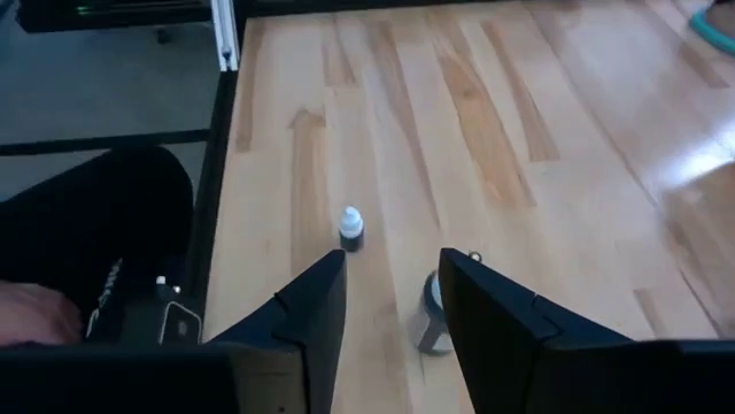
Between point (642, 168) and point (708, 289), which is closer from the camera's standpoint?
point (708, 289)

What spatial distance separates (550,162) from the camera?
345mm

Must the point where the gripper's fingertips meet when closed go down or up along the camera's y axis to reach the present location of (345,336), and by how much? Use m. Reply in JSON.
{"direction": "down", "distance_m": 0.072}

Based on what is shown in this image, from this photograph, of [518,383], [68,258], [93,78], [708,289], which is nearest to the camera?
[518,383]

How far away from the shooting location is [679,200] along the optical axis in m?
0.320

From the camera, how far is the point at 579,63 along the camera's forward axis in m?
0.426

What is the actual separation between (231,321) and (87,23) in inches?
18.19

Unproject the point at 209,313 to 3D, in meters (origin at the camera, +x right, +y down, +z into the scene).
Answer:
(-0.113, 0.078, 0.269)

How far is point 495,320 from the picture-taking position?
0.230 feet

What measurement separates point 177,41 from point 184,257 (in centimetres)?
191.5

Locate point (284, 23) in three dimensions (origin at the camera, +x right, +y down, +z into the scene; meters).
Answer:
(-0.106, -0.235, 0.479)

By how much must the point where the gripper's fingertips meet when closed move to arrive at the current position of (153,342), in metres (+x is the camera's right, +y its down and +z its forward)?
(-0.129, 0.057, 0.096)

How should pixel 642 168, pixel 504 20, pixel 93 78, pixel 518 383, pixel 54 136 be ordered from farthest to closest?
pixel 93 78 > pixel 54 136 > pixel 504 20 > pixel 642 168 > pixel 518 383

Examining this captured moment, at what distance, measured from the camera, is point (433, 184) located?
0.333 m

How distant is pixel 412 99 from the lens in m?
0.396

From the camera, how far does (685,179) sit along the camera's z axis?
0.332m

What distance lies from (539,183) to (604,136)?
3.83 inches

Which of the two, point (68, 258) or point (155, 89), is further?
point (155, 89)

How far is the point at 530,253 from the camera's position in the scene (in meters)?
0.294

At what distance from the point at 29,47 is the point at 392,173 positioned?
7.723 feet

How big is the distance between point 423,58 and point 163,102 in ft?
4.885

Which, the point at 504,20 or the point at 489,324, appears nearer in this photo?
the point at 489,324

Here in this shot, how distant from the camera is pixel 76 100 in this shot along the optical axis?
159.8cm

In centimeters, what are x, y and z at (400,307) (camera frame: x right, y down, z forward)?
(2.5, 7.4, 27.1)

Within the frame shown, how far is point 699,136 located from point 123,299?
72.4 centimetres

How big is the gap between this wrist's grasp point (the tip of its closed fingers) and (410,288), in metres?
0.177

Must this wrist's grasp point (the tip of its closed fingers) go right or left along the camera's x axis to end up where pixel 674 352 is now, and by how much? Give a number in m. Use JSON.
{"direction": "right", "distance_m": 0.018}
